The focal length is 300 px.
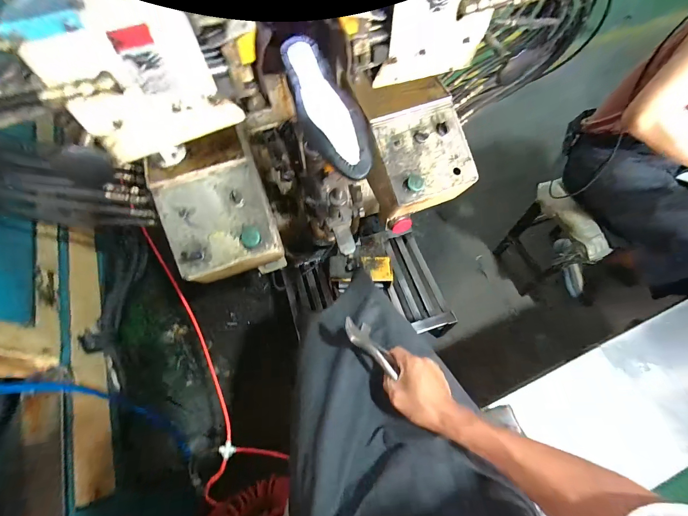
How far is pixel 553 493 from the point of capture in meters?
0.332

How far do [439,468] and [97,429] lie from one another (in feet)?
2.359

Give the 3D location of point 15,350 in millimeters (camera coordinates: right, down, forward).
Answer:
(-636, 178, 584)

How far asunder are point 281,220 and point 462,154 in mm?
730

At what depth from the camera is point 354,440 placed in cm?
46.2

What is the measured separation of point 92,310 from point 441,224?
4.380ft

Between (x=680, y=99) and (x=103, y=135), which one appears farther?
(x=680, y=99)

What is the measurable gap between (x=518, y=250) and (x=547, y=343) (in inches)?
17.50

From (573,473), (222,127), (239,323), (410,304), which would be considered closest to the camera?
(573,473)

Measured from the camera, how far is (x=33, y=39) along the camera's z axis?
0.369m

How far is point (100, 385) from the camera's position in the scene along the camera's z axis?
738mm

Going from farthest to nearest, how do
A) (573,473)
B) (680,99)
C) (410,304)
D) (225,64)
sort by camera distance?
1. (410,304)
2. (680,99)
3. (225,64)
4. (573,473)

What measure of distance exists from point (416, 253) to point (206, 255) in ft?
2.763

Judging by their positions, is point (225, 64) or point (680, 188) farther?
point (680, 188)

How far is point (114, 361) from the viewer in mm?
794

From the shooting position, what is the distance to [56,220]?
82.3cm

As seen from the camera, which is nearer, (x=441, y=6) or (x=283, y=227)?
(x=441, y=6)

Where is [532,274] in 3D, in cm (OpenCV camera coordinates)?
(87.8, 7.5, 140.2)

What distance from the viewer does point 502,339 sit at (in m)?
1.469

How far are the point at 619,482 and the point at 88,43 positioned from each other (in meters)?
0.804

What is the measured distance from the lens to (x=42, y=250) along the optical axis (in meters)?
0.757

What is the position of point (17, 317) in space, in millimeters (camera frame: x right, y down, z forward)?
(-666, 121, 616)

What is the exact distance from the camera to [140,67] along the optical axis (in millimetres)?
433
